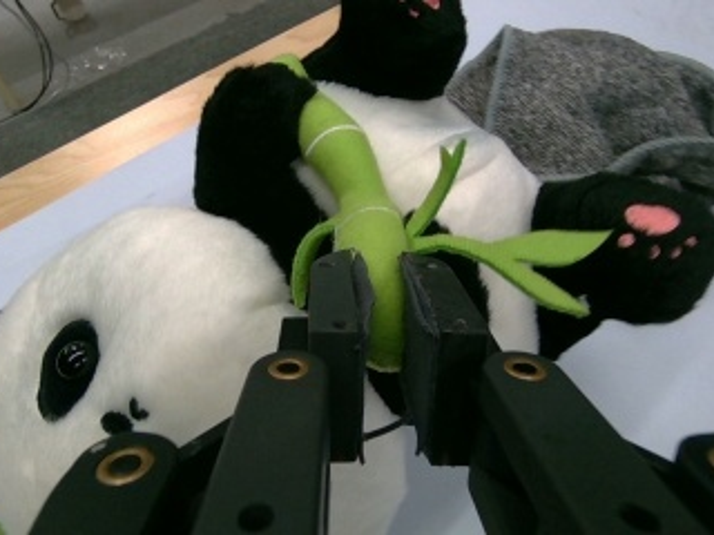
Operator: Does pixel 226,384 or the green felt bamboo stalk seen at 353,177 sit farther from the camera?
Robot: the green felt bamboo stalk seen at 353,177
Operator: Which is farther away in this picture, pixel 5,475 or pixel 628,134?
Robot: pixel 628,134
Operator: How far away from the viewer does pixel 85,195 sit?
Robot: 28.9 centimeters
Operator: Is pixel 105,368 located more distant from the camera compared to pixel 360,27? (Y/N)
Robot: N
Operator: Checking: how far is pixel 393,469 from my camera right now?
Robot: 14.1 centimeters
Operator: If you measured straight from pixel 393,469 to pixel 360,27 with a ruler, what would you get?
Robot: 15.4 centimeters
